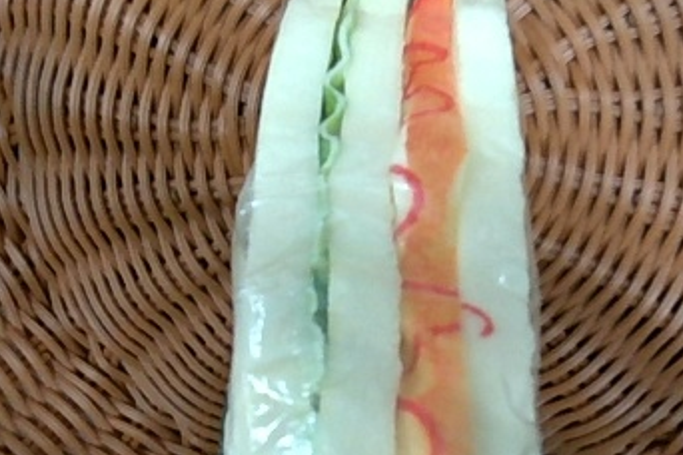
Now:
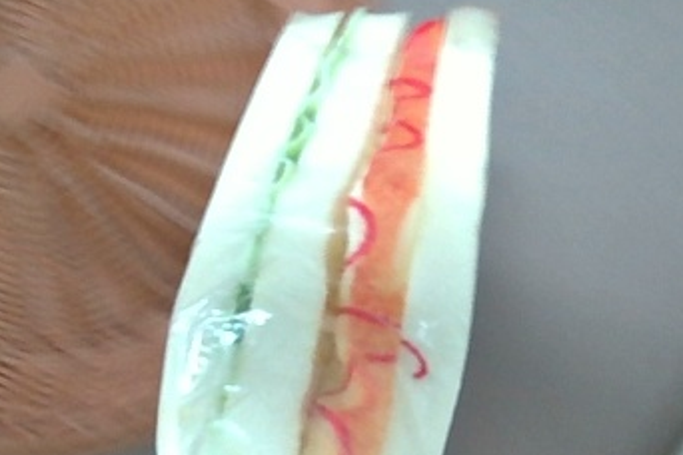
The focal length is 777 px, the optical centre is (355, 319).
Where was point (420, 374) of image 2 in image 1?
moved
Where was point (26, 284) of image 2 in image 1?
hidden
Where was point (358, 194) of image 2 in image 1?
moved
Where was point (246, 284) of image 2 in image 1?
moved
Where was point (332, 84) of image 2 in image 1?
moved
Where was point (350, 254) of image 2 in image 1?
moved
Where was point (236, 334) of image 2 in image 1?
moved
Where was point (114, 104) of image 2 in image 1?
[545, 185]
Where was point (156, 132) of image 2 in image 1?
[600, 244]
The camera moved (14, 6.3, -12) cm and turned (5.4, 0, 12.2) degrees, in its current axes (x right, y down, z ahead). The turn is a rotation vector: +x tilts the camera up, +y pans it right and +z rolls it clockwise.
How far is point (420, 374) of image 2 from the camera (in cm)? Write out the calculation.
Match in image 1: it moved, so can't triangulate
Estimated depth ≈ 12.9 cm
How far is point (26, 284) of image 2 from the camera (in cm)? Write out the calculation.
Match in image 1: hidden, so can't triangulate
Estimated depth ≈ 33.5 cm
